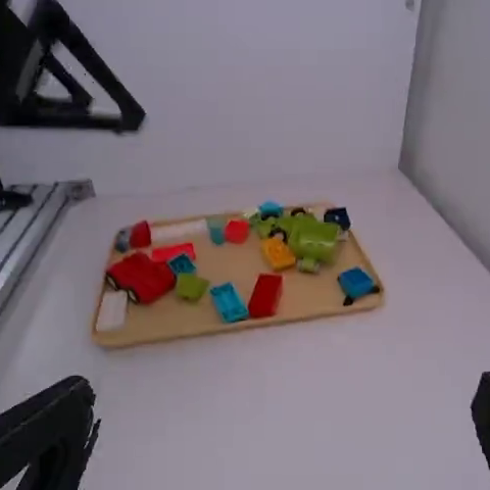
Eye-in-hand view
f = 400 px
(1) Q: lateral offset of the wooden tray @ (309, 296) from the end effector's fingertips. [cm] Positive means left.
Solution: -3.3
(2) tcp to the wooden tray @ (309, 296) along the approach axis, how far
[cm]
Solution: 38.7
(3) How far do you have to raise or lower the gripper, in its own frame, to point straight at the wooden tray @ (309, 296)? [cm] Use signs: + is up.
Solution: -21.9
